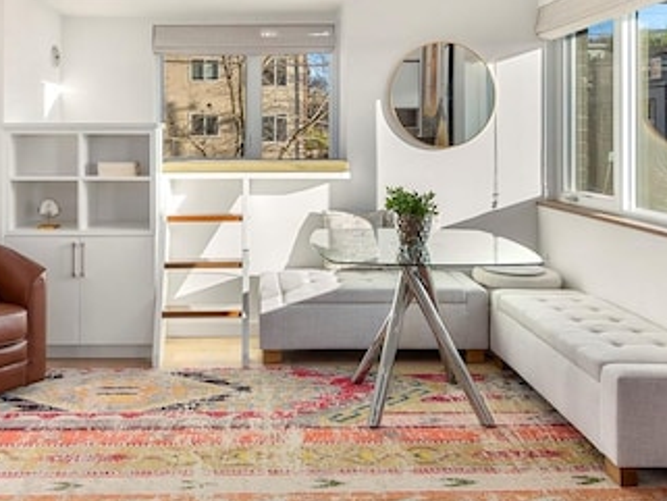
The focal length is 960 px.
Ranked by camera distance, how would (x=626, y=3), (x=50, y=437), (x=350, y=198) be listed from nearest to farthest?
(x=50, y=437)
(x=626, y=3)
(x=350, y=198)

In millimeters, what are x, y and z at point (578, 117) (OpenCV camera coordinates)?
(1552, -842, 6337)

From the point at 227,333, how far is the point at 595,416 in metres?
3.37

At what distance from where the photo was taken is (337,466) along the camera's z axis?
393cm

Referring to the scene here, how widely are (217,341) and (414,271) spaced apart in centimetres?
225

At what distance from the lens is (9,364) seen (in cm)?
493

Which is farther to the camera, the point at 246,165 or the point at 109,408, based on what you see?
the point at 246,165

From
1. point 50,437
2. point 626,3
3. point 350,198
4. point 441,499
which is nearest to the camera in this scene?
point 441,499

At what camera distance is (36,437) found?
424 cm

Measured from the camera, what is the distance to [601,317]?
4.88m

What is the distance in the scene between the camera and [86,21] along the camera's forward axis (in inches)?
272

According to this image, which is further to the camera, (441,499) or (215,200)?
(215,200)

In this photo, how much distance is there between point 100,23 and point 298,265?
7.37 feet

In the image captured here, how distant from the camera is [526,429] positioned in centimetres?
450

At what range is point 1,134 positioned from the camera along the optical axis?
18.8ft

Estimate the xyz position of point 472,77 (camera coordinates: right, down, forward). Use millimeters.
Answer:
(929, -1158, 6656)

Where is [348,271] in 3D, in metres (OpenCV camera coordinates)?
(0.09, 0.14, 6.42)

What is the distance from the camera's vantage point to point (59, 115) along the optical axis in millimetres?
6855

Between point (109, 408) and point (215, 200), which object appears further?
point (215, 200)

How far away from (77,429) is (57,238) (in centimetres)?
182

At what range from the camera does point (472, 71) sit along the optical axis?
6.65 m

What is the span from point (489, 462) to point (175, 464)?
4.26 ft

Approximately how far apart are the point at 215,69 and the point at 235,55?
0.19 meters
